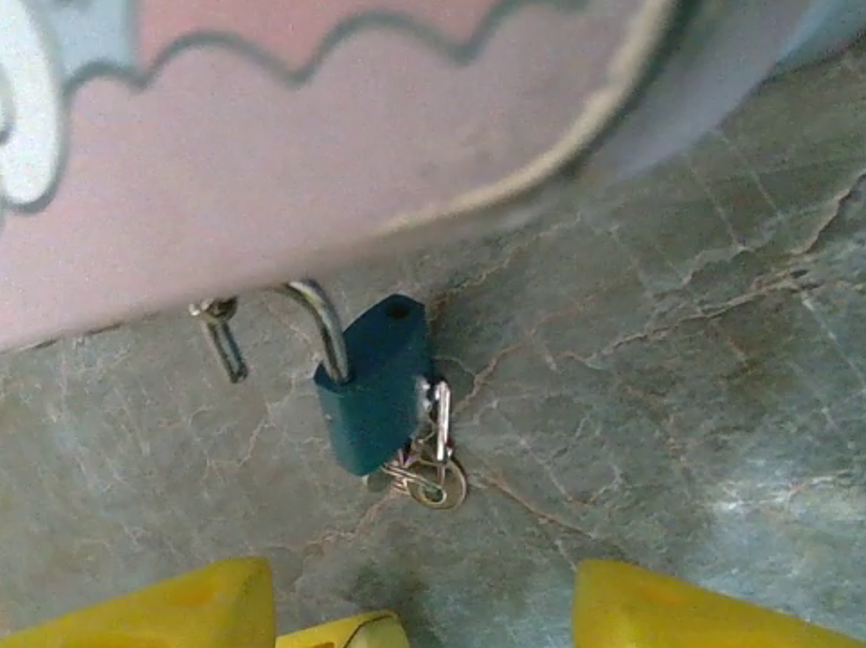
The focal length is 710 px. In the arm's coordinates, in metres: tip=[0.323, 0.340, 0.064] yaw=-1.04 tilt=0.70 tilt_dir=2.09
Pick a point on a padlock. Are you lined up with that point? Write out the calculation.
Padlock: at (373, 413)
Going straight down, the gripper lands at: (586, 443)
Offset right in the picture ≈ -0.029 m
Offset up in the picture ≈ 0.006 m
Picture right, in the arm's axes = (cos(yaw), sin(yaw)) = (cos(-1.04), sin(-1.04)) = (0.506, -0.862)
Picture up, in the arm's axes = (-sin(yaw), cos(yaw)) = (0.862, 0.506)
Move = offset right · picture right + offset up · picture up = -0.029 · (0.506, -0.862) + 0.006 · (0.862, 0.506) = (-0.010, 0.028) m
Target = tip + move = (0.323, 0.340) + (-0.010, 0.028) = (0.313, 0.368) m
Distance to move = √((-0.010)² + 0.028²) = 0.030 m
Lined up (within 0.02 m)? 0.030 ≥ 0.02, so no
